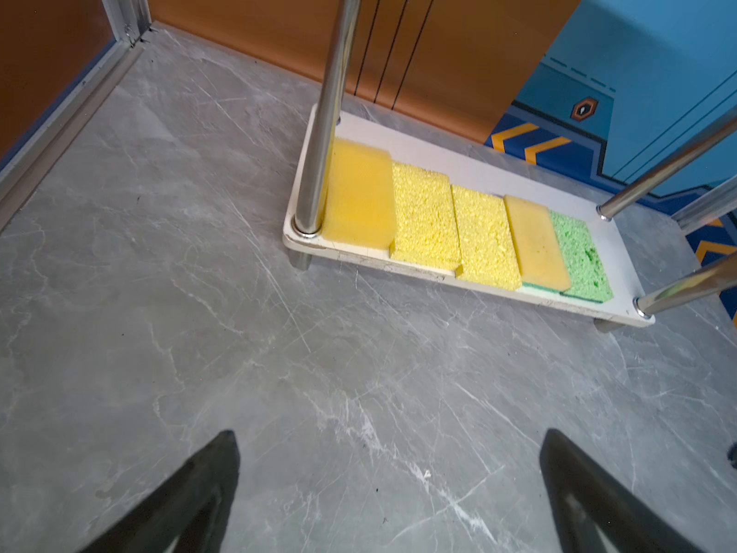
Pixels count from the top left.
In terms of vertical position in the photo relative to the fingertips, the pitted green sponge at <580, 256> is further up.
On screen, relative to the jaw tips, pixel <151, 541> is lower.
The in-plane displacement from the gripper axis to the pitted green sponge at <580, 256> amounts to 25.0 centimeters right and 7.4 centimeters down.
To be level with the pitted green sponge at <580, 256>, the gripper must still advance 30.1 centimeters.
